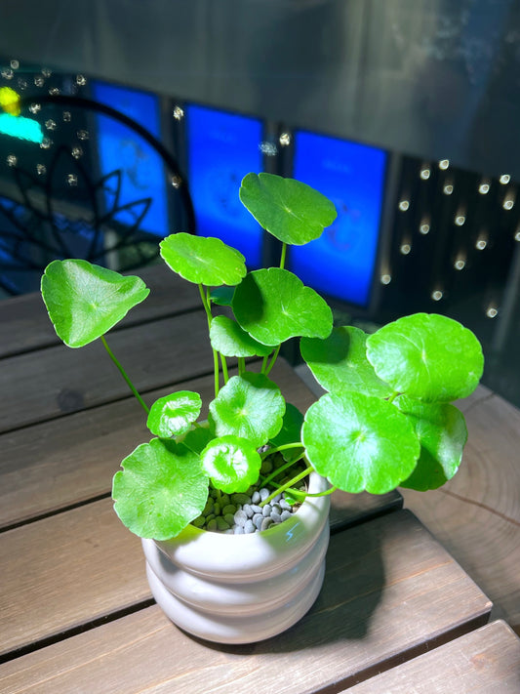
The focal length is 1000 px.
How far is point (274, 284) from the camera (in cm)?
52.3
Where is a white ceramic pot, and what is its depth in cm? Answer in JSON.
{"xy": [242, 575], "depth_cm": 50.9}
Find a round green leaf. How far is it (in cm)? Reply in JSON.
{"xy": [360, 442], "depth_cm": 47.5}
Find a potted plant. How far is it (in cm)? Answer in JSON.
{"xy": [257, 439], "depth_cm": 51.0}
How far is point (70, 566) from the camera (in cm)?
60.6
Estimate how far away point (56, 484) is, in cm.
66.0
